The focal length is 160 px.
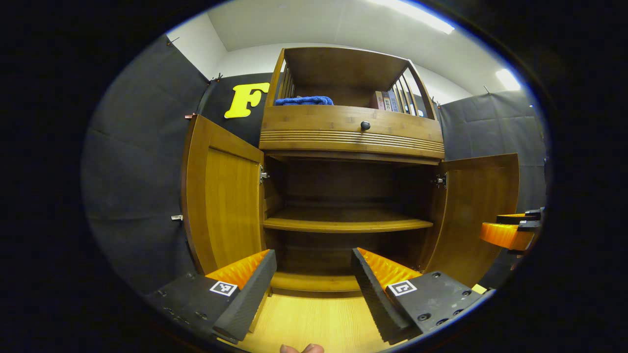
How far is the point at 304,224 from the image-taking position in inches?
16.73

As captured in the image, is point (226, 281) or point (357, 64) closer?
point (226, 281)

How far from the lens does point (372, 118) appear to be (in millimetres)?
390

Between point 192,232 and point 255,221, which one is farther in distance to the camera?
point 255,221

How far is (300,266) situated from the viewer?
608 mm

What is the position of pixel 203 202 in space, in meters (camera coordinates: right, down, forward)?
(-0.135, 0.033, 0.157)

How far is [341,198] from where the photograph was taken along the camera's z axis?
740 millimetres

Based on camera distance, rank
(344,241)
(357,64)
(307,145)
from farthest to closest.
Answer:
(344,241) > (357,64) > (307,145)

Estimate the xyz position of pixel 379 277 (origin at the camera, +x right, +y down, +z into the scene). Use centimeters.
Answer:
(4.7, 7.9, 8.2)

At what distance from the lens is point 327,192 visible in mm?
745

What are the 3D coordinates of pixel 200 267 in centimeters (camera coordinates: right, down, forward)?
(-14.1, 12.7, 12.8)

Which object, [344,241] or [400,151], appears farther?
[344,241]

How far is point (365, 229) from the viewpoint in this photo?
39.2 cm

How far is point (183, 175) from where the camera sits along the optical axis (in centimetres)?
12.8

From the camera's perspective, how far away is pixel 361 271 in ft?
0.341

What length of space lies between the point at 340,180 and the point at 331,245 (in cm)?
39.6

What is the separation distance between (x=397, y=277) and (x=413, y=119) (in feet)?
1.585

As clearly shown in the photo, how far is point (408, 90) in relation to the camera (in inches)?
19.45

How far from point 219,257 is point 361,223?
397 mm

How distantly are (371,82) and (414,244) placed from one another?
3.044ft

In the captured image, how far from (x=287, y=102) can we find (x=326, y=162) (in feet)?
1.236

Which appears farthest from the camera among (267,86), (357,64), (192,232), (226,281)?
(267,86)

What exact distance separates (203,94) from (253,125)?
1.868 ft
